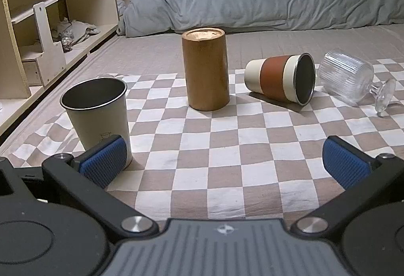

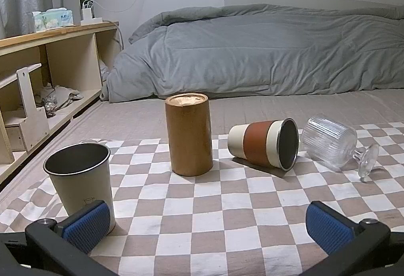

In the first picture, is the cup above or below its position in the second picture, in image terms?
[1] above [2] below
1

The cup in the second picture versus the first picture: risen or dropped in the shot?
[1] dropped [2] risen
1

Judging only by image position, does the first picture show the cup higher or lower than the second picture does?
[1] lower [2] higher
2

